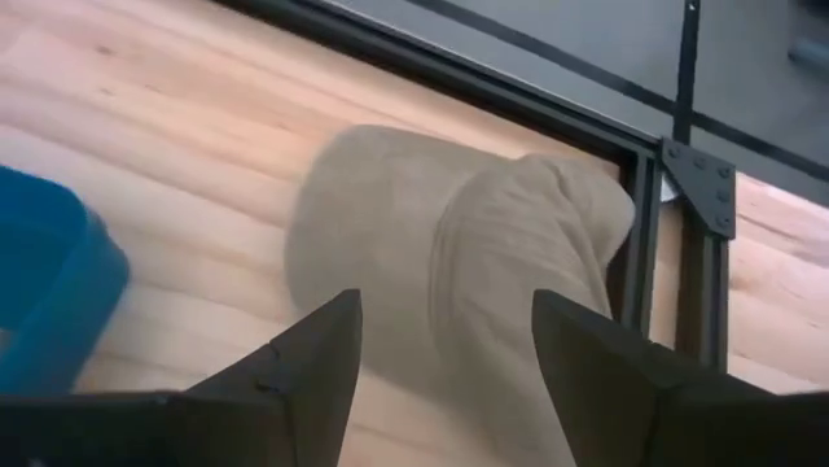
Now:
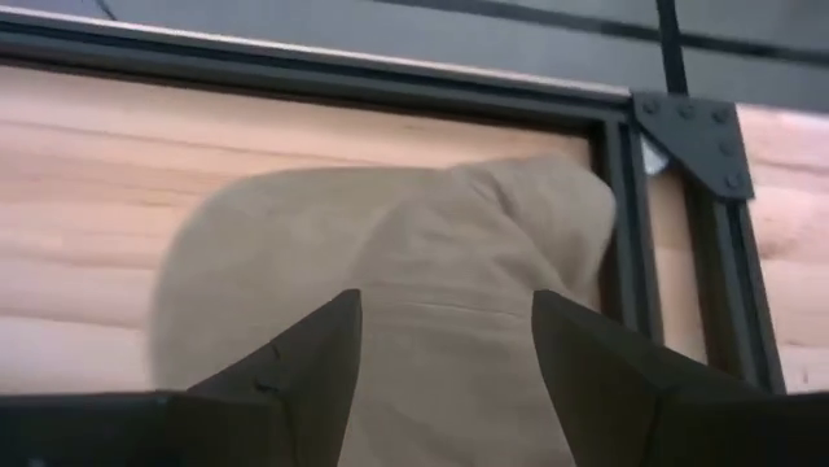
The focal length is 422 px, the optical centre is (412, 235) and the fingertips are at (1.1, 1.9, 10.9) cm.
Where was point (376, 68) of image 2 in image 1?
[472, 67]
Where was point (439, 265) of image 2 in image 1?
[517, 214]
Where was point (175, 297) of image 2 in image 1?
[308, 206]
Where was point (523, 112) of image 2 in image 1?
[579, 132]
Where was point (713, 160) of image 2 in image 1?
[711, 202]
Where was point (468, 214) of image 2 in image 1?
[539, 186]
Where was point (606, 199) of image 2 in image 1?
[630, 209]
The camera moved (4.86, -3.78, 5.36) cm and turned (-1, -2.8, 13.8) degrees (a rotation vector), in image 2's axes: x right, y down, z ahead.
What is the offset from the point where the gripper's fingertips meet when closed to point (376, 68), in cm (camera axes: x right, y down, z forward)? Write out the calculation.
In image 1: (472, 67)
Lens distortion: small
With the camera's turn undone = (472, 67) rotated by (1, 2.8, -13.8) degrees = (450, 45)
Parallax in x = 450 - 376 = 74 px
Pixels from centre = 450 - 412 = 38 px
Depth = (focal length * move right - pixels from centre * move ahead) / parallax = (422 * 4.86 - 38 * 5.36) / 74 = (2050.92 - 203.68) / 74 = 1847.24 / 74 = 25.0 cm
Right of the camera = (x - centre x) * depth / focal length = (376 - 412) * 25.0 / 422 = -2.1 cm
Down from the camera = (y - centre y) * depth / focal length = (68 - 235) * 25.0 / 422 = -9.9 cm
From the fingertips = (right, down, depth) - fingertips = (-2.1, -9.9, 25.0) - (1.1, 1.9, 10.9) = (-3.2, -11.8, 14.1) cm
Between the fingers? no
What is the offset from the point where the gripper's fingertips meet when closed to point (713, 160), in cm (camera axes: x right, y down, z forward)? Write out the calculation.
In image 1: (711, 202)
Lens distortion: small
With the camera's turn undone = (711, 202) rotated by (1, 2.8, -13.8) degrees = (726, 118)
Parallax in y = 118 - 160 = -42 px
Pixels from centre = 118 - 235 = -117 px
Depth = (focal length * move down - pixels from centre * move ahead) / parallax = (422 * (-3.78) - (-117) * 5.36) / (-42) = (-1595.16 - (-627.12)) / (-42) = -968.04 / (-42) = 23.0 cm
Right of the camera ~ 16.7 cm
Down from the camera ~ -4.2 cm
From the fingertips = (right, down, depth) - fingertips = (16.7, -4.2, 23.0) - (1.1, 1.9, 10.9) = (15.6, -6.1, 12.1) cm
Between the fingers? no
